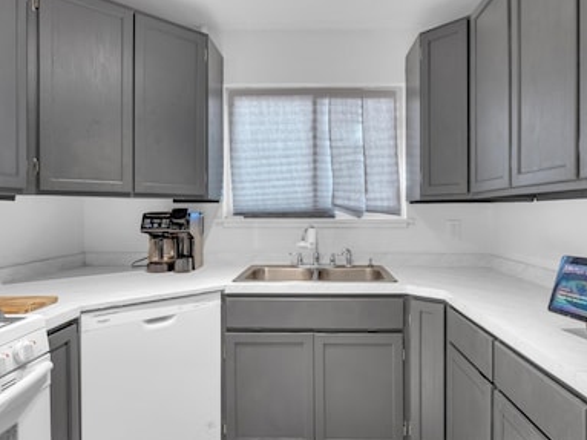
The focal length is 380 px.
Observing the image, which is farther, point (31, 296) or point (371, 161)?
point (371, 161)

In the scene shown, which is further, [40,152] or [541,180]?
[40,152]

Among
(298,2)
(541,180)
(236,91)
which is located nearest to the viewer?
(541,180)

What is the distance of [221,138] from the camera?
245 centimetres

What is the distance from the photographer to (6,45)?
62.8 inches

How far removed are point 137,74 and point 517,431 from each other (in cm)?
223

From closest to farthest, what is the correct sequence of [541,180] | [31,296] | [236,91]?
[541,180]
[31,296]
[236,91]

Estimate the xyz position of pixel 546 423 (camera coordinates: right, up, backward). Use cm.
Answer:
(67, -53, -95)

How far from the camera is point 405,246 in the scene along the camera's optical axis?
8.20 ft

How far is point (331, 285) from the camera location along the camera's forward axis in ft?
6.24

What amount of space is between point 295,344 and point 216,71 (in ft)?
5.66

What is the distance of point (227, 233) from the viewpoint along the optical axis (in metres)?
2.61

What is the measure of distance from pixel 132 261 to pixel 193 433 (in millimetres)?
1159

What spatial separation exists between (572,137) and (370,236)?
148 cm

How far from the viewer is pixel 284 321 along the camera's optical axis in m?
1.92

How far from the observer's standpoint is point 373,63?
99.6 inches

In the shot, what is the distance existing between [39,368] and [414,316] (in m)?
1.51

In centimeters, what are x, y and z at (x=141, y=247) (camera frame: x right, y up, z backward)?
(-98, -18, -255)

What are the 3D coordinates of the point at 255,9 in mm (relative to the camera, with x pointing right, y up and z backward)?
(-225, 1301, -2325)

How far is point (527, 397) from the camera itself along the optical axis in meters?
1.04

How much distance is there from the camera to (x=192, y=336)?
1.85 m

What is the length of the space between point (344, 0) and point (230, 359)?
2.10 metres

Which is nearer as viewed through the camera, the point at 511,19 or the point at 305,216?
the point at 511,19
